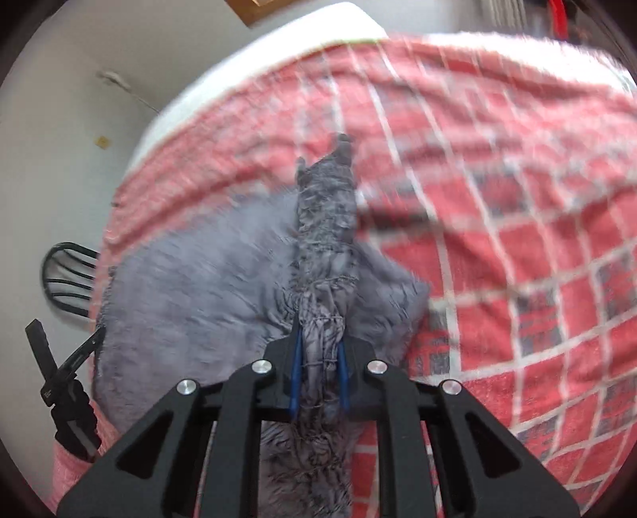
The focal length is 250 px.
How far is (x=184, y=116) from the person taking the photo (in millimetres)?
537

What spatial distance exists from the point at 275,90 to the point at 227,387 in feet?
1.35

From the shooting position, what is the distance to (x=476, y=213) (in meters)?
0.15

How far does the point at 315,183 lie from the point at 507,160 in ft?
0.54

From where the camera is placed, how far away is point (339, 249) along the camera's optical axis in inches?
5.18

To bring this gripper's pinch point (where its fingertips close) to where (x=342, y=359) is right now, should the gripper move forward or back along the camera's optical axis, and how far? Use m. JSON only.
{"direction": "back", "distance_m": 0.042}

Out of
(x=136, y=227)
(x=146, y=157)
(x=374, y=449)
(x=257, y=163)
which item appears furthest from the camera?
(x=146, y=157)

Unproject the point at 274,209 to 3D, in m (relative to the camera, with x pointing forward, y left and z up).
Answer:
(0.209, 0.039, 0.045)

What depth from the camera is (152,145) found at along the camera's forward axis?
60.9cm

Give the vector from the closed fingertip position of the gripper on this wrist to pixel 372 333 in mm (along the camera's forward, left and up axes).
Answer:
(8, -30, -6)

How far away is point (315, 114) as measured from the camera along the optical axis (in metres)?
0.26

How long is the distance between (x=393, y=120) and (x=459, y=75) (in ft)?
0.44

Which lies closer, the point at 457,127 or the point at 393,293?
the point at 393,293

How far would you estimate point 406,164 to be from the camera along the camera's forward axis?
183 millimetres

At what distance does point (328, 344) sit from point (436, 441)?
6.0 centimetres

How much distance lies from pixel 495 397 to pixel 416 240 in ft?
0.41

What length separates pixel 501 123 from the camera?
0.522ft

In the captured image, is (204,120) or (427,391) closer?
(427,391)

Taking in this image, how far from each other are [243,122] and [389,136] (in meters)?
0.24

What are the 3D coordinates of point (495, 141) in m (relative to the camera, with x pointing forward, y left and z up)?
(0.157, -0.159, 0.108)

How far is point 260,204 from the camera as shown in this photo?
222 mm

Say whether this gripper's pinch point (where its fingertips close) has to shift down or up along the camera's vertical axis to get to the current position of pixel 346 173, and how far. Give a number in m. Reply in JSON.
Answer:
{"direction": "up", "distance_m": 0.096}

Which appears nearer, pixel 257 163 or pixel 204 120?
pixel 257 163

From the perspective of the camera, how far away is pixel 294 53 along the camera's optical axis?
13.91 inches

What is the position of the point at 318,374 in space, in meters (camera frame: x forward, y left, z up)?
(0.097, 0.000, -0.048)

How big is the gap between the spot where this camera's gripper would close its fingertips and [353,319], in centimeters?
2.2

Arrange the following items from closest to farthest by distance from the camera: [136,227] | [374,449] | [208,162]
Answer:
1. [374,449]
2. [208,162]
3. [136,227]
